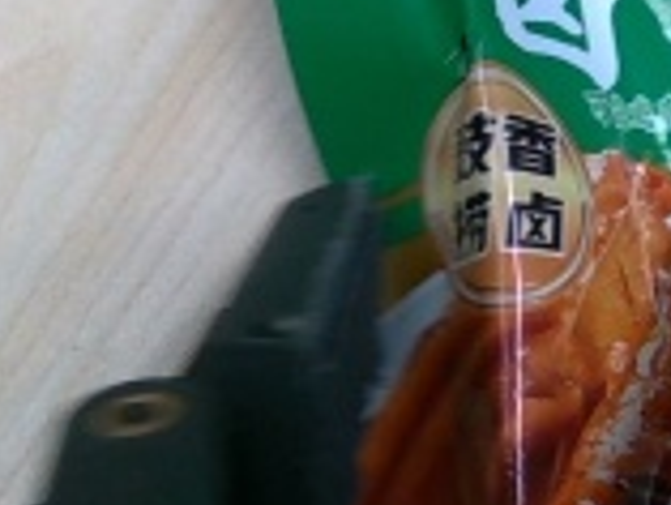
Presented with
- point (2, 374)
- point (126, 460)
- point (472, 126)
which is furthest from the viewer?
point (2, 374)

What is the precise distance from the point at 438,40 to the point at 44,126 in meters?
0.05

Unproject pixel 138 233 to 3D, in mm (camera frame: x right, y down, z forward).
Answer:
(-24, -3, 121)

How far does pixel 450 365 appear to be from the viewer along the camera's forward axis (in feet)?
0.28

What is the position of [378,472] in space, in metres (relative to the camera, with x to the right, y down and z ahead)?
(0.004, 0.020, 0.088)

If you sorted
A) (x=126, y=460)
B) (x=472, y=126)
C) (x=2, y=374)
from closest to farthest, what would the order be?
(x=126, y=460) → (x=472, y=126) → (x=2, y=374)

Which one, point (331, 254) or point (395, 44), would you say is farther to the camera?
point (395, 44)

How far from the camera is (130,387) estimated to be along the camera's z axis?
0.241 ft

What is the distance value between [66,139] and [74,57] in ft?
0.04

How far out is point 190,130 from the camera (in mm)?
124

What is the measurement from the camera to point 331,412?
7.5 cm

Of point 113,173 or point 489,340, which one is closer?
point 489,340

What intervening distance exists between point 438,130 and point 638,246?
24 mm

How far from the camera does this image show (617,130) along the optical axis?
102mm

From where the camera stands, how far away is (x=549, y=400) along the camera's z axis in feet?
0.29

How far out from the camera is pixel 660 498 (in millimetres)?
91

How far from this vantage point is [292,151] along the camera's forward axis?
12.1cm

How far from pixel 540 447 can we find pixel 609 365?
0.44 inches

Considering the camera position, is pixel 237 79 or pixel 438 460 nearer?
pixel 438 460

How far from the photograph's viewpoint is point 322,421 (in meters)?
0.07

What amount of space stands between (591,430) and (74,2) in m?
0.09

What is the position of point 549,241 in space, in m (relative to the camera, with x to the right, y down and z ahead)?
(0.021, -0.001, 0.089)
